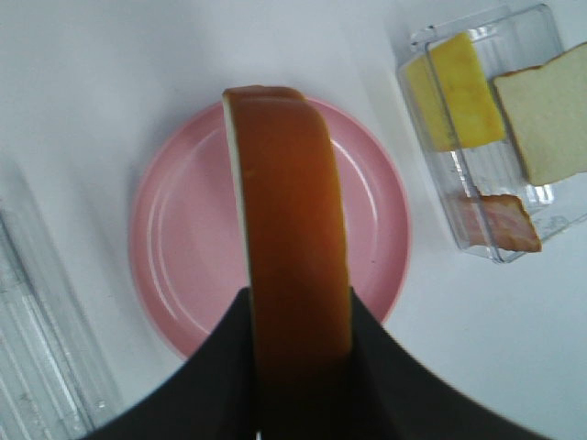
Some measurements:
**Question:** dist the spot at pixel (393, 30) to the spot at pixel (20, 349)? Answer in millimeters. No need to be exact. Don't use digits.
**Answer:** Three hundred seventy millimetres

**Question:** How far is the spot at pixel (209, 157) to the spot at pixel (17, 322)? Answer in millimeters. No need to be exact. Don't use digits.
**Answer:** One hundred sixty-three millimetres

**Question:** I'd like the distance from the camera to the spot at pixel (376, 308). Answer in millimeters. No need to be exact. Don't use digits.
**Answer:** Three hundred fifty millimetres

**Question:** What depth would a depth sensor at the camera report for the spot at pixel (20, 349)? Answer in millimeters. No need to be exact. Don't use digits.
**Answer:** Two hundred ninety-one millimetres

**Question:** Is the spot at pixel (393, 30) less than 200 millimetres from the camera? (Y/N)
**Answer:** N

**Question:** Please report the distance between the lens and the spot at pixel (528, 40). Answer in millimeters. No need to be exact. Don't use digits.
**Answer:** Four hundred thirty-one millimetres

